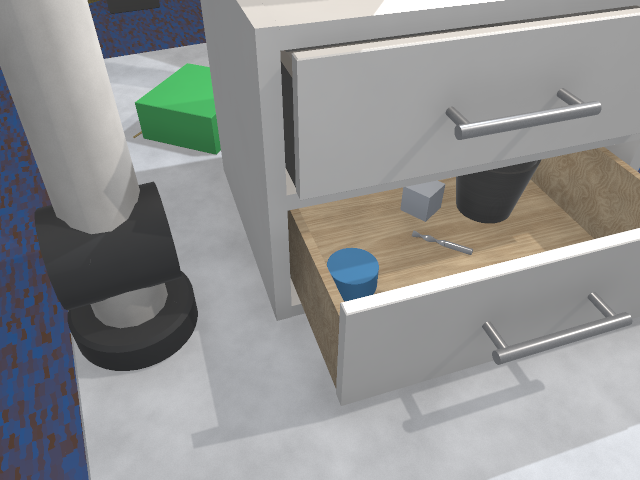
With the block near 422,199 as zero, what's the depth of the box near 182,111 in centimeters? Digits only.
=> 12.2
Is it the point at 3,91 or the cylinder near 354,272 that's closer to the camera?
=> cylinder near 354,272
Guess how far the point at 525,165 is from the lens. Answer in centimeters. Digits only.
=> 60.1
